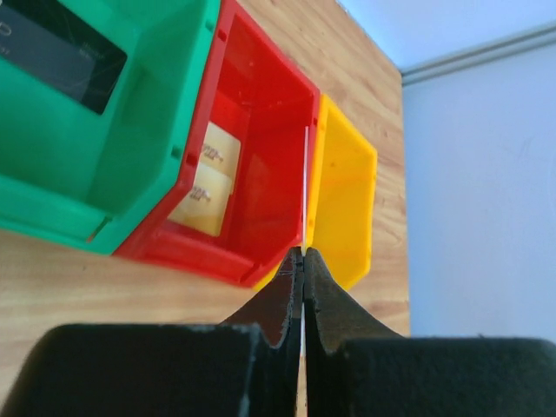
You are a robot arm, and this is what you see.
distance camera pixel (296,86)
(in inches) Close to 12.7in.
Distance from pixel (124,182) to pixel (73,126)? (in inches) Looks like 2.3in.
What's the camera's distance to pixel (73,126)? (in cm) 24.6cm from the camera.
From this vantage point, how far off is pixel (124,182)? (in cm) 22.3cm, roughly.
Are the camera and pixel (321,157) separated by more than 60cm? No.
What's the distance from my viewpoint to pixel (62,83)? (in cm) It's about 24.1cm away.
